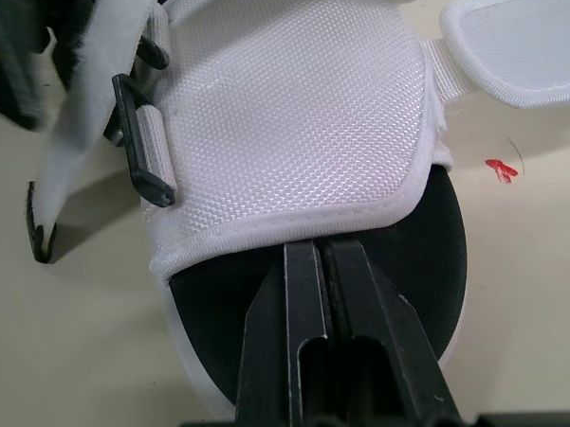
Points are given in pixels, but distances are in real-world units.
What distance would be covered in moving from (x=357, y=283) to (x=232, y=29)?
8.4 centimetres

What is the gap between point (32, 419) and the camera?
8.4cm

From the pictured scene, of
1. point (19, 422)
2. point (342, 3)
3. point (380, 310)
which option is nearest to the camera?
point (380, 310)

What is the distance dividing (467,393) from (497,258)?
0.043 m

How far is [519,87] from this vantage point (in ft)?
0.356

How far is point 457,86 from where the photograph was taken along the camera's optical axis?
116 millimetres

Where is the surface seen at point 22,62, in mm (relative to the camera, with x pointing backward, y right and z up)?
(-80, -57, 33)

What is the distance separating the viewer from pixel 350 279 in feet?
0.227

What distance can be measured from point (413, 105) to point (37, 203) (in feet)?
0.375

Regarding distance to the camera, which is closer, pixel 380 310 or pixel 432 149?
pixel 380 310

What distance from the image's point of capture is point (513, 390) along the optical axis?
9.2cm

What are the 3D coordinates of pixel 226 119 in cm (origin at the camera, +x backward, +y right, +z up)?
(-9.7, -1.5, 2.4)

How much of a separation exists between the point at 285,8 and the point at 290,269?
0.082m

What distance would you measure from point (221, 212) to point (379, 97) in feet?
0.171

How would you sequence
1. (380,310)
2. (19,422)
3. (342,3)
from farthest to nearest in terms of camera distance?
(342,3)
(19,422)
(380,310)

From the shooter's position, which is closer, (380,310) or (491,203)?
(380,310)

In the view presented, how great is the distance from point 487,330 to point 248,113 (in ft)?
0.286

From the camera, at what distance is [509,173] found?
0.439ft

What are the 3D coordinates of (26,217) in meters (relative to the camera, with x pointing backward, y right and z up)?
(-0.119, -0.083, -0.001)

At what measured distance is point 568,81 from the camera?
0.351 ft

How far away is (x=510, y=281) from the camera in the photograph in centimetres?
10.8

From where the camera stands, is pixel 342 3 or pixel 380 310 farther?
pixel 342 3

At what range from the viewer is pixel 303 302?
0.212 feet
